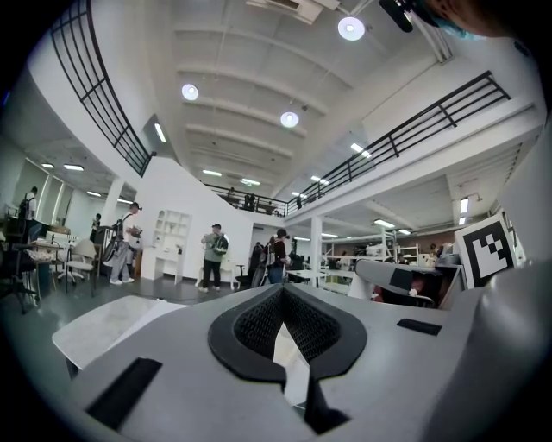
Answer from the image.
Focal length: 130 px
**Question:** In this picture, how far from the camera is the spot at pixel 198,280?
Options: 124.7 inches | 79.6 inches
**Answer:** 124.7 inches

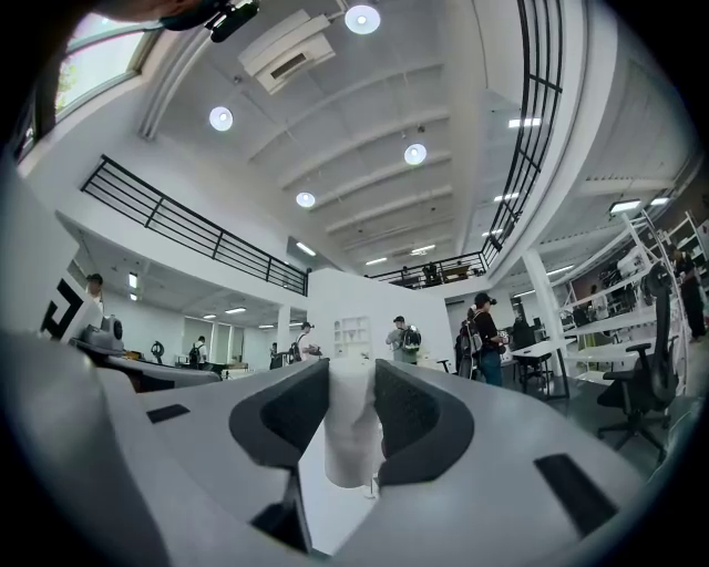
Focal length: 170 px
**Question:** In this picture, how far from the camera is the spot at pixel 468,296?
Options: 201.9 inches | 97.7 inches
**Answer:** 201.9 inches

